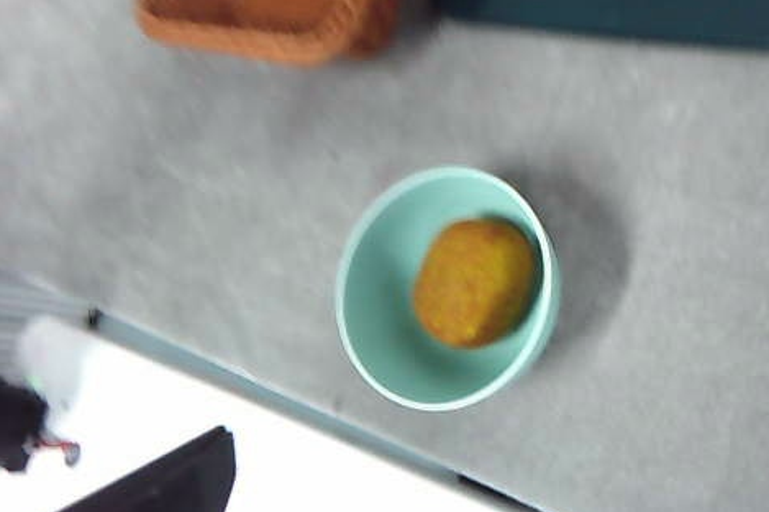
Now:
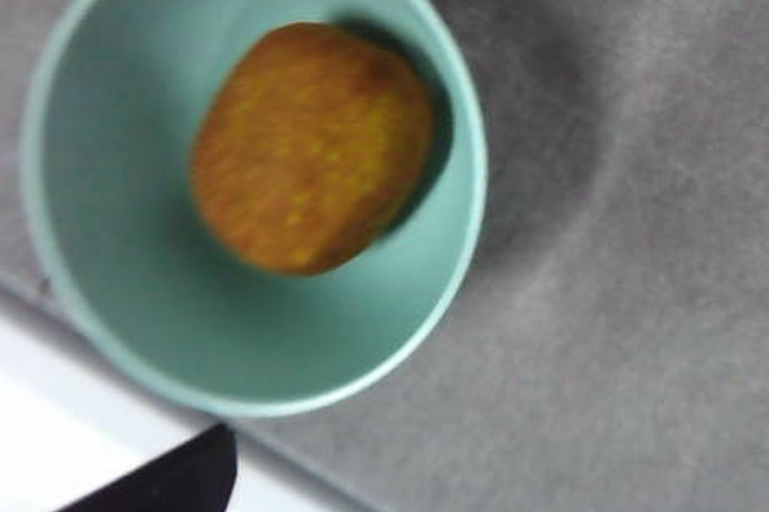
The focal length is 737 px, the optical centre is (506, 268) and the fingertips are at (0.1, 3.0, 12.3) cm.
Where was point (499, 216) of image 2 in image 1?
[581, 303]
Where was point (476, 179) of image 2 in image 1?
[556, 281]
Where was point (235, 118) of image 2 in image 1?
[433, 267]
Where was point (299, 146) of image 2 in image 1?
[463, 272]
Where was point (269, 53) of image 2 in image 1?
[447, 234]
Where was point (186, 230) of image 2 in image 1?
[410, 338]
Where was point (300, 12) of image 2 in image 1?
[462, 217]
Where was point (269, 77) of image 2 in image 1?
[448, 244]
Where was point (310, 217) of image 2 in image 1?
[471, 306]
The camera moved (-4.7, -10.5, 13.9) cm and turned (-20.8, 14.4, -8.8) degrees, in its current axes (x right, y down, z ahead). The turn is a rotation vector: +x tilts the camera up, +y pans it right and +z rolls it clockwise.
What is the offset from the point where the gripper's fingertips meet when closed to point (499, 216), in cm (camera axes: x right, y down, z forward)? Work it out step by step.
Same point in image 1: (581, 303)
Lens distortion: small
Without the rotation = (581, 303) rotated by (20.8, -14.4, 8.8) degrees = (407, 23)
Disparity in y = 23 - 216 = -193 px
Pixels from centre = 23 - 268 = -245 px
Depth = (focal length × move down - pixels from centre × move ahead) / disparity = (737 × (-10.5) - (-245) × 13.9) / (-193) = (-7738.5 - (-3405.5)) / (-193) = -4333 / (-193) = 22.5 cm
Right of the camera = (x - centre x) × depth / focal length = (499 - 506) × 22.5 / 737 = -0.2 cm
Down from the camera = (y - centre y) × depth / focal length = (216 - 268) × 22.5 / 737 = -1.6 cm
From the fingertips = (right, down, depth) - fingertips = (-0.2, -1.6, 22.5) - (0.1, 3.0, 12.3) = (-0.3, -4.6, 10.2) cm
Would closing now pinch that exact spot? no
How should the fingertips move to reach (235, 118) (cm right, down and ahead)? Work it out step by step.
Same point in image 1: (433, 267)
Lens distortion: small
Without the rotation = (433, 267) rotated by (20.8, -14.4, 8.8) degrees = (246, -52)
Disparity in y = -52 - 118 = -170 px
Pixels from centre = -52 - 268 = -320 px
Depth = (focal length × move down - pixels from centre × move ahead) / disparity = (737 × (-10.5) - (-320) × 13.9) / (-170) = (-7738.5 - (-4448)) / (-170) = -3290.5 / (-170) = 19.4 cm
Right of the camera = (x - centre x) × depth / focal length = (235 - 506) × 19.4 / 737 = -7.1 cm
Down from the camera = (y - centre y) × depth / focal length = (118 - 268) × 19.4 / 737 = -3.9 cm
From the fingertips = (right, down, depth) - fingertips = (-7.1, -3.9, 19.4) - (0.1, 3.0, 12.3) = (-7.2, -6.9, 7.1) cm
Would closing now pinch that exact spot? no
